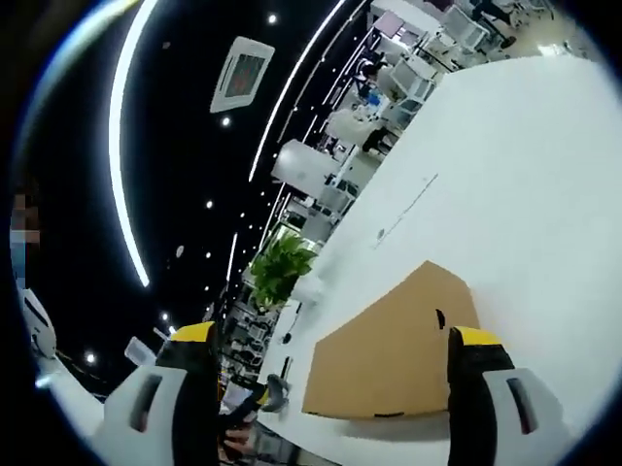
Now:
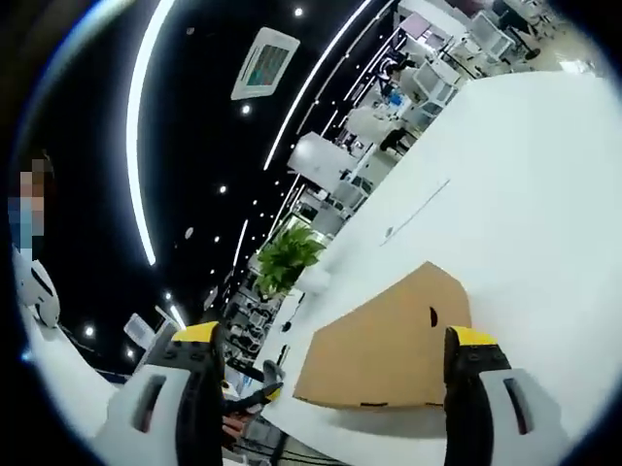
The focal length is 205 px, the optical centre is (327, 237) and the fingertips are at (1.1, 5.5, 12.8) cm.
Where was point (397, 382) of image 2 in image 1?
[404, 388]
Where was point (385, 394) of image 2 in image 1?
[393, 400]
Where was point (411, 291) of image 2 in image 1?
[414, 292]
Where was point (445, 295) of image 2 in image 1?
[449, 294]
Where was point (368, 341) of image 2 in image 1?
[373, 349]
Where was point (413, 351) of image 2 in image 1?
[419, 355]
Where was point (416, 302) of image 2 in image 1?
[420, 304]
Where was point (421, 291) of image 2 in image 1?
[424, 292]
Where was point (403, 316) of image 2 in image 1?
[407, 320]
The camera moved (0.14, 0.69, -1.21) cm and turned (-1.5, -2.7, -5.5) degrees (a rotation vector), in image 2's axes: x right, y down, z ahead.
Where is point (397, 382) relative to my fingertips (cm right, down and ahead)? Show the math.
Match in image 1: (404, 388)
Lens distortion: too large to triangulate
Estimated depth ≈ 13.5 cm
Right of the camera ≈ 6.0 cm
Down from the camera ≈ 12.5 cm
From the fingertips = (right, down, depth) - fingertips = (6.0, 12.5, 13.5) - (1.1, 5.5, 12.8) = (4.9, 7.0, 0.7) cm
Between the fingers? no
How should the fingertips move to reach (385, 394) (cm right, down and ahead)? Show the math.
Match in image 1: (393, 400)
Lens distortion: too large to triangulate
Estimated depth ≈ 13.6 cm
Right of the camera ≈ 5.1 cm
Down from the camera ≈ 13.8 cm
From the fingertips = (right, down, depth) - fingertips = (5.1, 13.8, 13.6) - (1.1, 5.5, 12.8) = (4.0, 8.3, 0.8) cm
Between the fingers? no
